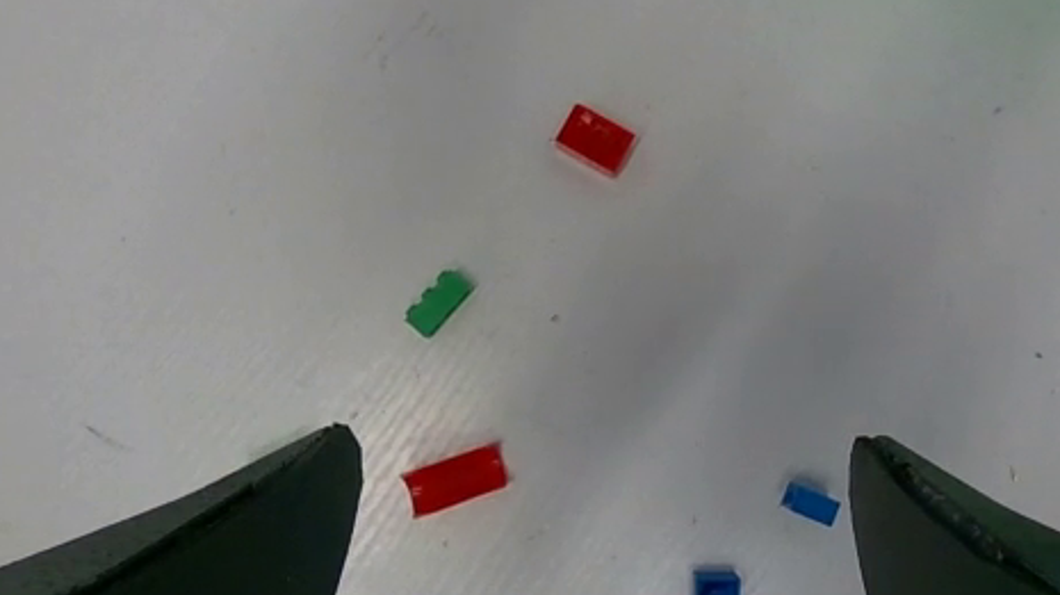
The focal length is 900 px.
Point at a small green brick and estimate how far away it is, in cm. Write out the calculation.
Position in the image: (450, 290)
Opposite edges: (415, 329), (463, 274)
Size in pixels = √((463 − 415)² + (329 − 274)²) = 73 px
Actual size ≈ 2.5 cm
Distance from the camera = focal length × actual size ÷ size in pixels = 900 × 2.5 ÷ 73 = 30.8 cm
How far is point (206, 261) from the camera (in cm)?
31.1
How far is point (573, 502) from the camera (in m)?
0.318
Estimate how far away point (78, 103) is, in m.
0.310
